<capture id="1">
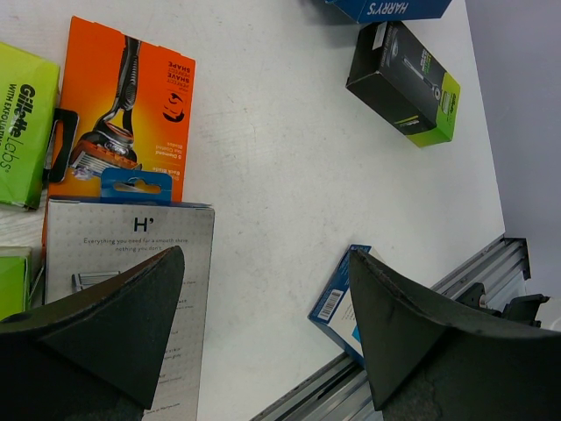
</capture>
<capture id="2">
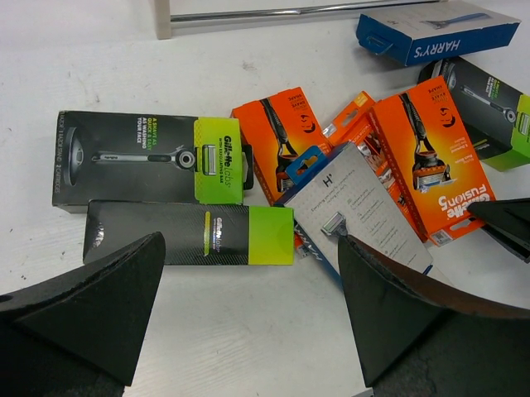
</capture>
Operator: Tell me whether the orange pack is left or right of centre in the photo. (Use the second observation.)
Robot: right
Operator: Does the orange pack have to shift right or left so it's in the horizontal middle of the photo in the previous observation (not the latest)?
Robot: right
